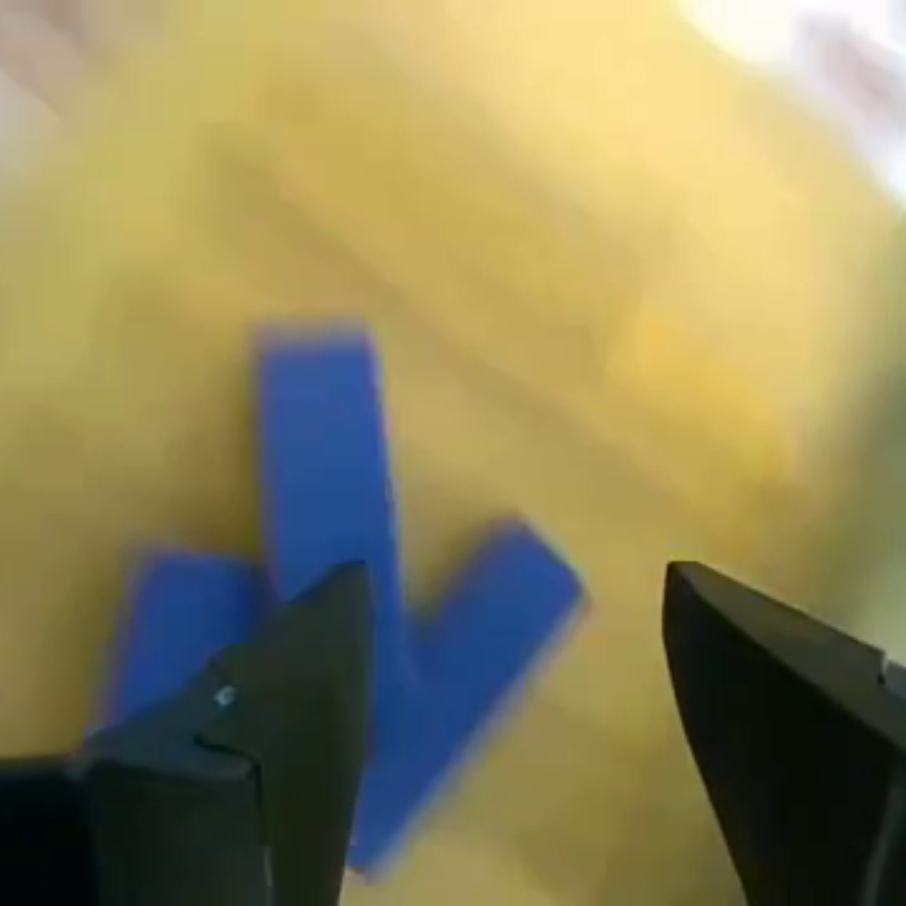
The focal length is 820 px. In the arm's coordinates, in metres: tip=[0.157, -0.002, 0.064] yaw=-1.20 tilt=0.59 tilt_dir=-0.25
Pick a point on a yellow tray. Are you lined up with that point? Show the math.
Yellow tray: pixel (710, 373)
Going straight down, the gripper lands at: (374, 573)
Error right in the image ≈ 0.100 m
Error up in the image ≈ 0.056 m
Image right, in the arm's axes = (cos(yaw), sin(yaw)) = (cos(-1.20), sin(-1.20)) = (0.362, -0.932)
Image up, in the arm's axes = (-sin(yaw), cos(yaw)) = (0.932, 0.362)
Move = error right × image right + error up × image up = 0.100 × (0.362, -0.932) + 0.056 × (0.932, 0.362) = (0.088, -0.073) m
Goal = tip + move = (0.157, -0.002) + (0.088, -0.073) = (0.245, -0.075) m
Length of the move = √(0.088² + (-0.073)²) = 0.114 m
Lined up (within 0.02 m)? 0.114 ≥ 0.02, so no
